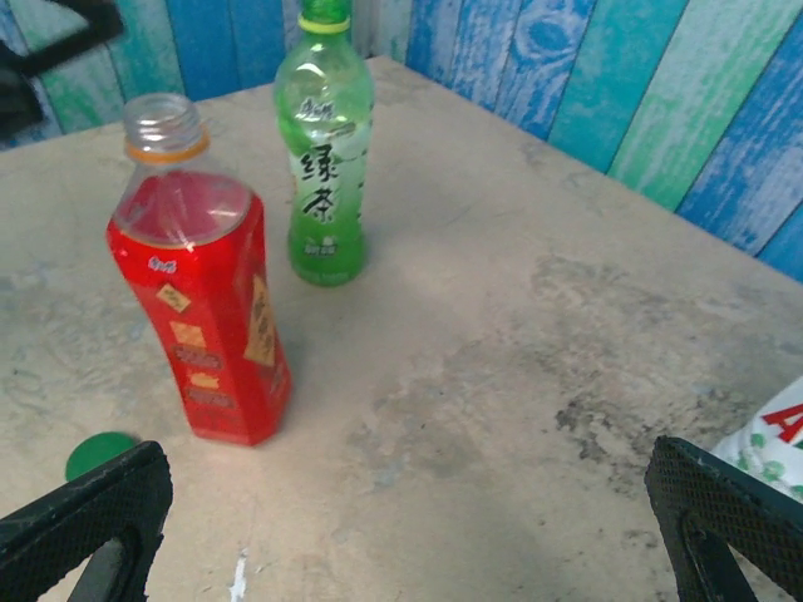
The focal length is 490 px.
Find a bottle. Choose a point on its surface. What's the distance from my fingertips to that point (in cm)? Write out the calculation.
Where the fingertips would meet: pixel (409, 465), depth ≈ 9.6 cm
Bottle: pixel (185, 232), depth ≈ 20.1 cm
Ahead = object depth - fingertip depth = 20.1 - 9.6 = 10.5 cm
Right of the fingertips ≈ -9.0 cm
Down from the fingertips ≈ -5.9 cm
Straight-line distance = sqrt(ahead^2 + right^2 + down^2) = sqrt(10.5^2 + (-9.0)^2 + (-5.9)^2) = 15.0 cm
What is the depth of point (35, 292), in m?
0.394
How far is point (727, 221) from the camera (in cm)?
53.2
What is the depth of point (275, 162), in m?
0.552
